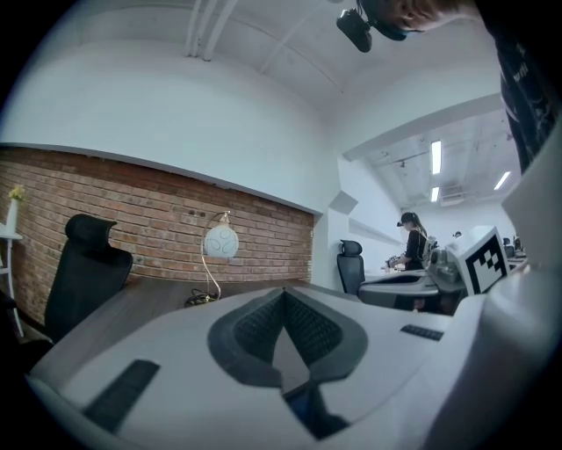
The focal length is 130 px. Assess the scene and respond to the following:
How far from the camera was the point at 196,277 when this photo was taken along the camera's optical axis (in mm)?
728

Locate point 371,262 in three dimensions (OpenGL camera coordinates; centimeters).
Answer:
(172.3, -73.2, -217.2)

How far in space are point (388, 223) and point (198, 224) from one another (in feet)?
12.258

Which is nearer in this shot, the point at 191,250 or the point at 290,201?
the point at 191,250

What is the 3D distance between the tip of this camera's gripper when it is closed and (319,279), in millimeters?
1231

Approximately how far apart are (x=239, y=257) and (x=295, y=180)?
781 millimetres

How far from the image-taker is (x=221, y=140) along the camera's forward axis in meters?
0.782

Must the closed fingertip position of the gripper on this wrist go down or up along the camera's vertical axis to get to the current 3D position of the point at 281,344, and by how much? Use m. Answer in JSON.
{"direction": "down", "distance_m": 0.281}

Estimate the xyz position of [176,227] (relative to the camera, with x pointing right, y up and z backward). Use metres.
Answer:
(-0.649, -0.021, -0.700)

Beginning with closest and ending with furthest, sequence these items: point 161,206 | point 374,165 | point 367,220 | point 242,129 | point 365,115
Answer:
point 161,206, point 242,129, point 365,115, point 367,220, point 374,165

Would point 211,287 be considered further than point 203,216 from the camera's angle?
No

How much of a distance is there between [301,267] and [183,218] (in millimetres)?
1053

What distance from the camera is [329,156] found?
51.77 inches

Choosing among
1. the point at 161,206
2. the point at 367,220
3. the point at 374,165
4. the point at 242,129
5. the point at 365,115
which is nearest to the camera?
the point at 161,206

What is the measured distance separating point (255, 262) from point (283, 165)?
81.7 cm

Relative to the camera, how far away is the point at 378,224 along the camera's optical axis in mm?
2247

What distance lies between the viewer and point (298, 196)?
1.119 m

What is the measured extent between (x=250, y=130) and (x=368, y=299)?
1205 mm

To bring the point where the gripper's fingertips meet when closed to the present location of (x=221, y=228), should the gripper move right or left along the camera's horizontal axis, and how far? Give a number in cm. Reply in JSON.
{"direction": "left", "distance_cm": 23.0}

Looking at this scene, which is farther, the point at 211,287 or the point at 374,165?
the point at 374,165

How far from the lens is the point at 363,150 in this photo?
3.935 ft

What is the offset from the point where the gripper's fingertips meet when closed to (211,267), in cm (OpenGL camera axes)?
(-46.9, -23.6, -68.0)

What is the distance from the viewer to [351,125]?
47.85 inches

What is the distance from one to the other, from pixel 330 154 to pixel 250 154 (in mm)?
916

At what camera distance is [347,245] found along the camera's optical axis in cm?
116.4

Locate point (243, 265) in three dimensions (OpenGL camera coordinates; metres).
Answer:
(-0.271, -0.305, -0.916)

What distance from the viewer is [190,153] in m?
0.661
